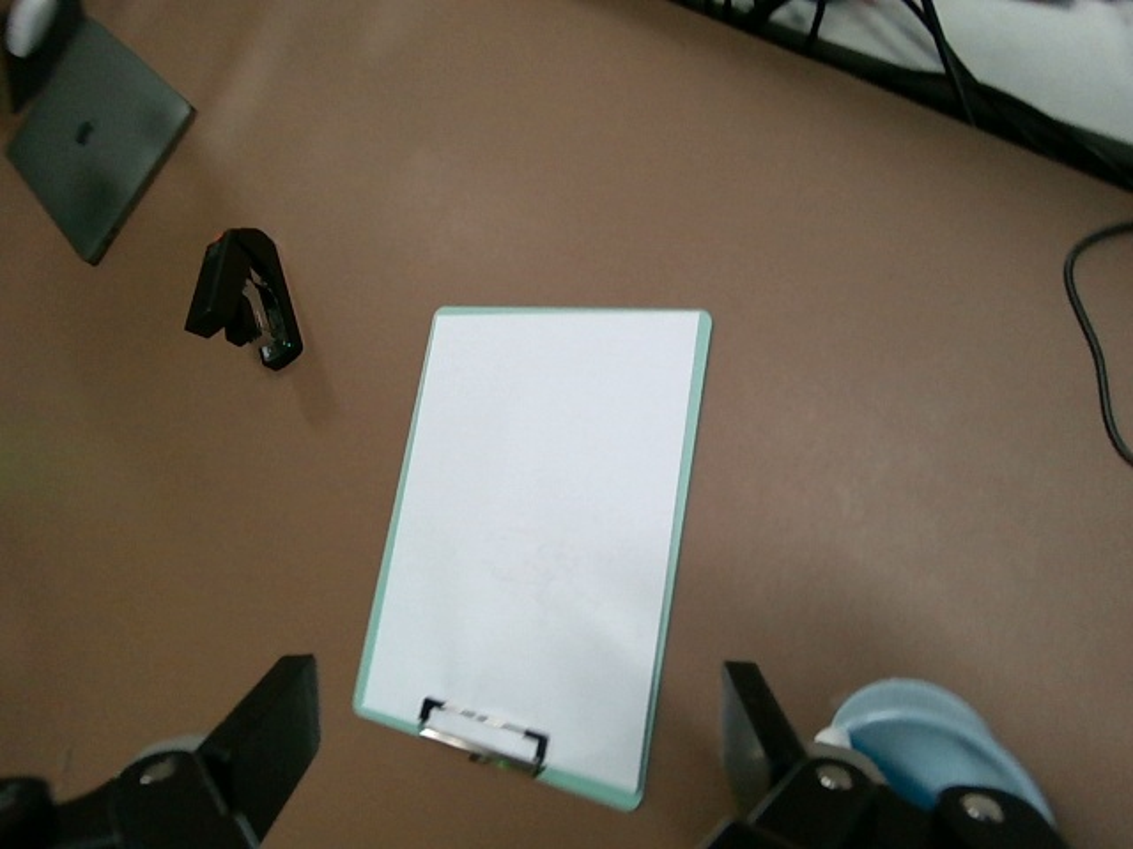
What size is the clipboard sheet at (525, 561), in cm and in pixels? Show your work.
Physical size ≈ 27.9 cm
Opposite edges: (502, 718), (563, 310)
Size in the image = √((563 - 502)² + (718 - 310)²) = 413 px
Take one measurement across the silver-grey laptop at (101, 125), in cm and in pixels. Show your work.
Physical size ≈ 21.2 cm
Opposite edges: (46, 210), (143, 62)
Size in the image = √((143 - 46)² + (210 - 62)²) = 177 px
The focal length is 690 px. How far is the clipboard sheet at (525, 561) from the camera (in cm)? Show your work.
Distance = focal length · physical size / size in the image = 690 · 27.9 / 413 = 46.6 cm
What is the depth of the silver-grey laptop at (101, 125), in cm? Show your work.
Distance = focal length · physical size / size in the image = 690 · 21.2 / 177 = 82.6 cm
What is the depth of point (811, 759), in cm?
11.0
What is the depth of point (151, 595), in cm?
60.8
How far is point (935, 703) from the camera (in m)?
0.34
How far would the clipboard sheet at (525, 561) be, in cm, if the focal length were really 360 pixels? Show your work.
Distance = focal length · physical size / size in the image = 360 · 27.9 / 413 = 24.3 cm
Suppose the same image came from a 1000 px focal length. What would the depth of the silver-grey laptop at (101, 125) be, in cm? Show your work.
Distance = focal length · physical size / size in the image = 1000 · 21.2 / 177 = 119.8 cm
